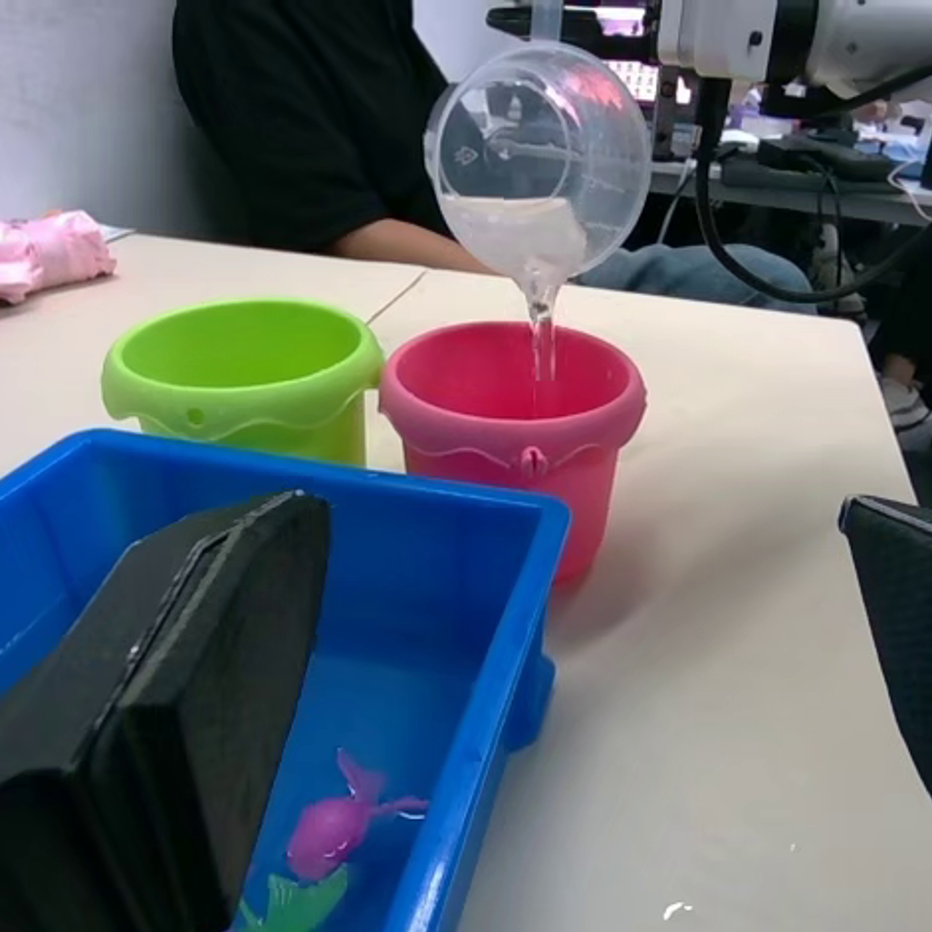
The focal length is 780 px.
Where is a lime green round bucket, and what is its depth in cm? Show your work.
Position in the image: (310, 381)
Endpoints: (112, 349), (365, 388)
Size in the image = √((365 − 112)² + (388 − 349)²) = 256 px
True size ≈ 10.5 cm
Depth = focal length × true size / size in the image = 780 × 10.5 / 256 = 32.0 cm
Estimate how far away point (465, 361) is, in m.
0.375
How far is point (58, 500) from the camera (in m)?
0.277
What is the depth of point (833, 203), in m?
1.076
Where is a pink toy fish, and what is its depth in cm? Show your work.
Position in the image: (332, 831)
Endpoints: (322, 878), (383, 778)
Size in the image = √((383 − 322)² + (878 − 778)²) = 117 px
True size ≈ 3.6 cm
Depth = focal length × true size / size in the image = 780 × 3.6 / 117 = 24.0 cm
